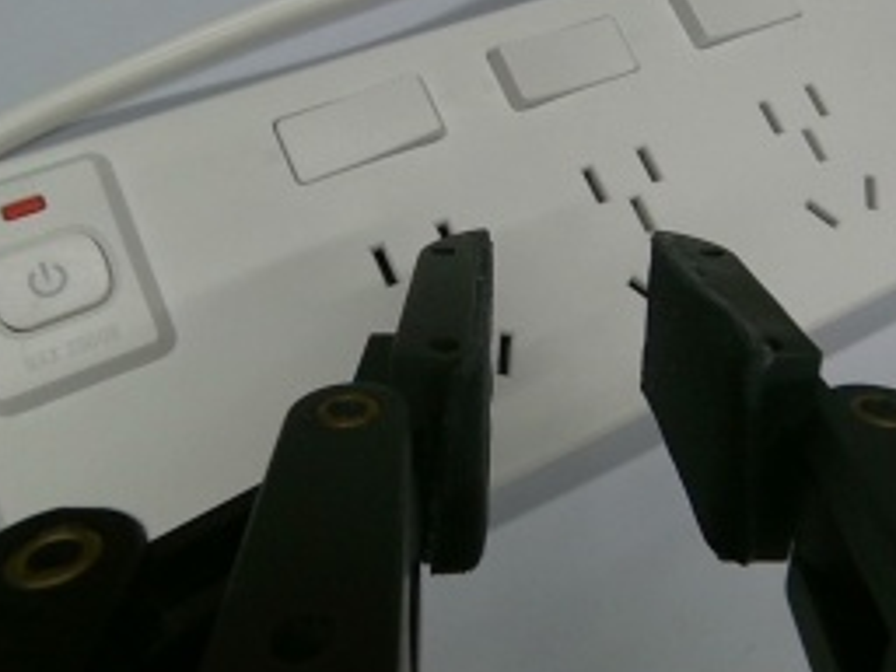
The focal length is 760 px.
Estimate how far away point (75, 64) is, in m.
0.161
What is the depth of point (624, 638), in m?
0.149
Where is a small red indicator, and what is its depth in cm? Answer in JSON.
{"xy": [26, 208], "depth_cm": 12.5}
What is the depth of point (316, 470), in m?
0.066
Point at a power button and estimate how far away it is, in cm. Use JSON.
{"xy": [47, 281], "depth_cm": 12.2}
